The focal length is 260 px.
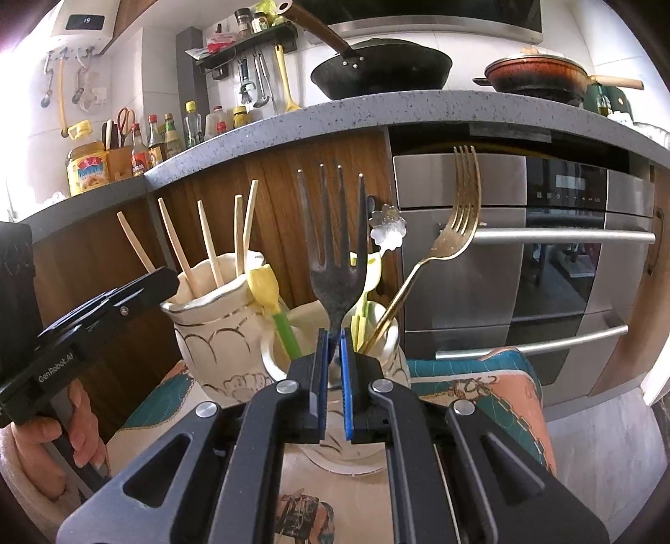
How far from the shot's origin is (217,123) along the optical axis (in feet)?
2.493

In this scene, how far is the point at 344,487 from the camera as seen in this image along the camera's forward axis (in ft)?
0.480

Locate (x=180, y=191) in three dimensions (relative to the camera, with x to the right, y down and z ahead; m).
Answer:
(-0.288, -0.159, 0.411)

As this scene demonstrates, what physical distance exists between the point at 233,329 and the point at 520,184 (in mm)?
389

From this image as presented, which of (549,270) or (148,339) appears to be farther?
(148,339)

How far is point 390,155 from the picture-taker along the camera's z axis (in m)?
0.317

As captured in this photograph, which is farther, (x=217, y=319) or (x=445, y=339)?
(x=445, y=339)

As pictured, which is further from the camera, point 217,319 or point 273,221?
point 273,221

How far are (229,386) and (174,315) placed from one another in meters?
0.058

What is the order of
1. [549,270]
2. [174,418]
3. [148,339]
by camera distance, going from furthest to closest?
[148,339] → [549,270] → [174,418]

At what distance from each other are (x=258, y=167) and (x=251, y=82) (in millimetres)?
679

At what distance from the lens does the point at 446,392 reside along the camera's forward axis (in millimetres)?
207

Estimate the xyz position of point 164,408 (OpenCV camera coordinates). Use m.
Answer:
(-0.200, 0.160, 0.229)

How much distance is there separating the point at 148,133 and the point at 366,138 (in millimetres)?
794

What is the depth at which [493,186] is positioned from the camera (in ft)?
0.957

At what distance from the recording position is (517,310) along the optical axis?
1.195 feet

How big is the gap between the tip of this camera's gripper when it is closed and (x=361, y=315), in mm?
35

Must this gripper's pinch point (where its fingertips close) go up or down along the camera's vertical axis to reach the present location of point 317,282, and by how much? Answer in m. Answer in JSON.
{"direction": "up", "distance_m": 0.032}

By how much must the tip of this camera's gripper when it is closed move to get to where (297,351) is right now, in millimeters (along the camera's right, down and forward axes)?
(-22, 12, 26)

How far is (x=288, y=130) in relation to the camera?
0.984 feet

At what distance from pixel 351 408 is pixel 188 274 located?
168 millimetres

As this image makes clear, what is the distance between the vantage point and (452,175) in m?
0.304

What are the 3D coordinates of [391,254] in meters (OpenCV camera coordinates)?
(0.088, -0.029, 0.374)

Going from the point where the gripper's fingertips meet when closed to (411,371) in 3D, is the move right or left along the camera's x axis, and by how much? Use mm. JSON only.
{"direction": "right", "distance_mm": 80}

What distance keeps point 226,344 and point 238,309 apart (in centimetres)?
2.3

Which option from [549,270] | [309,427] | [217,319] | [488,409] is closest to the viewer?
[309,427]

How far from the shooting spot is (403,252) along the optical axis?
1.217 feet
